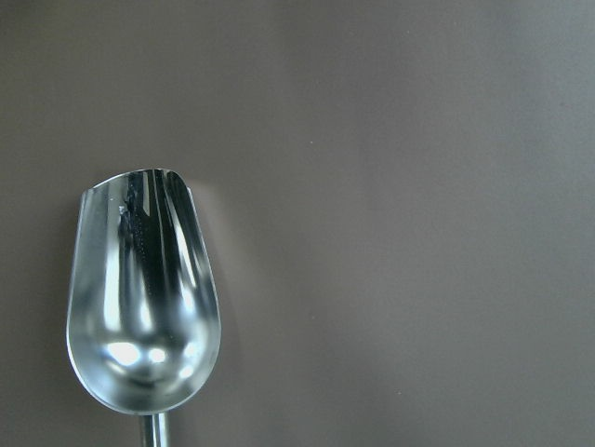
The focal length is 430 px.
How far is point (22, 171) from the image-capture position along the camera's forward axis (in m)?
0.292

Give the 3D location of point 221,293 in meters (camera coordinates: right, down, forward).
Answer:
(-0.053, 0.049, 0.294)

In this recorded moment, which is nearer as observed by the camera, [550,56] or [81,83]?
[550,56]

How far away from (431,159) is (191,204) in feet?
0.509

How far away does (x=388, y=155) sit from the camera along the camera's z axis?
0.270m

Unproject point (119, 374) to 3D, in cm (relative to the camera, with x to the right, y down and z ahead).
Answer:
(-11.3, 9.6, 27.0)

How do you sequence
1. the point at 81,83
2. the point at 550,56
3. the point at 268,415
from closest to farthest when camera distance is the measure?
the point at 550,56 → the point at 81,83 → the point at 268,415

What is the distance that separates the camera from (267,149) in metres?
0.276

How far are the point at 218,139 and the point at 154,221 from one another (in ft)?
0.217

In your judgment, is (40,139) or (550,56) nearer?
(550,56)

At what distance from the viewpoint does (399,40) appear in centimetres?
25.9

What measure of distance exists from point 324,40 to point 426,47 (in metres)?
0.061

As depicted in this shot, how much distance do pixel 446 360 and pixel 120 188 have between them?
0.788 feet

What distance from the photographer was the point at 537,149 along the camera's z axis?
262 mm

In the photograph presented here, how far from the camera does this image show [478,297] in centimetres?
27.9

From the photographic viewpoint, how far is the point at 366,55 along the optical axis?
262 mm

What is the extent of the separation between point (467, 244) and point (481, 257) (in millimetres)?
12

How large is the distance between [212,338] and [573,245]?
23.8 centimetres

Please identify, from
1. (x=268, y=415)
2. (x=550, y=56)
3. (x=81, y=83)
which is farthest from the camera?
(x=268, y=415)

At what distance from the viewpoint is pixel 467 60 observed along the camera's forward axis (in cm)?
25.8

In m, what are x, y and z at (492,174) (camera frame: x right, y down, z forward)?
(0.120, -0.029, 0.267)

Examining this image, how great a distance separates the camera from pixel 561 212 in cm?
26.6
